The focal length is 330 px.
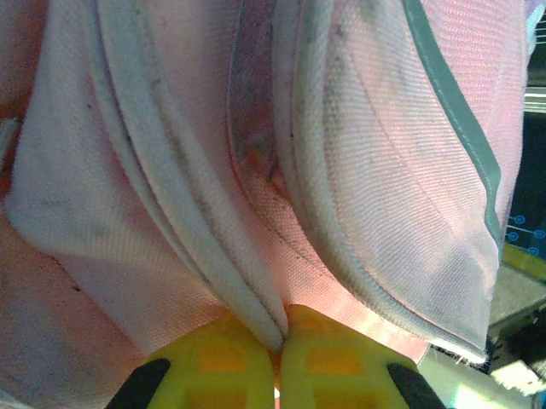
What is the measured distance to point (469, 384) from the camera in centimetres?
51.0

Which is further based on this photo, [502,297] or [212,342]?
[502,297]

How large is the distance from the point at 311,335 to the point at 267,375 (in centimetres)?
1.7

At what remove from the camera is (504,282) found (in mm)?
225

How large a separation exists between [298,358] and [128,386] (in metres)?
0.030

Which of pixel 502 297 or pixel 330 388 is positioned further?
pixel 502 297

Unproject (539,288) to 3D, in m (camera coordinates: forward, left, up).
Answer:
(0.217, -0.177, -0.056)

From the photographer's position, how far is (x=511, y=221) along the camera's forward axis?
692mm

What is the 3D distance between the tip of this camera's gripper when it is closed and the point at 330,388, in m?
0.037

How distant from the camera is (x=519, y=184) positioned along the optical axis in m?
0.695

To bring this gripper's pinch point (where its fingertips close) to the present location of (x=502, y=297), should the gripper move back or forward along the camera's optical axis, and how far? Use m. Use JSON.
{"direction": "forward", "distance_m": 0.136}

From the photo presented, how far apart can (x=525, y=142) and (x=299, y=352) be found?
33.36 inches

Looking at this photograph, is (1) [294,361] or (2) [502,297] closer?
(1) [294,361]

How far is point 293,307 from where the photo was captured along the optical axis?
88 millimetres

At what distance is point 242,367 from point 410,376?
0.099 feet

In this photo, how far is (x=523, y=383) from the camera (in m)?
0.219

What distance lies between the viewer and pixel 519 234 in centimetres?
67.8

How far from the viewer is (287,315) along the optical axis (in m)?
0.083

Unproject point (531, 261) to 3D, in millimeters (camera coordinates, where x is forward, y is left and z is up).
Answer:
(241, -190, -42)

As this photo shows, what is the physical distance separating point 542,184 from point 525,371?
2.013 ft

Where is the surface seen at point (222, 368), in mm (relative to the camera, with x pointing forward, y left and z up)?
(60, 9, -30)

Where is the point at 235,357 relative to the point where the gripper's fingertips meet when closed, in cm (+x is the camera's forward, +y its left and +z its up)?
(-2.9, 0.8, 0.5)

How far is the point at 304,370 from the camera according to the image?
0.060 meters
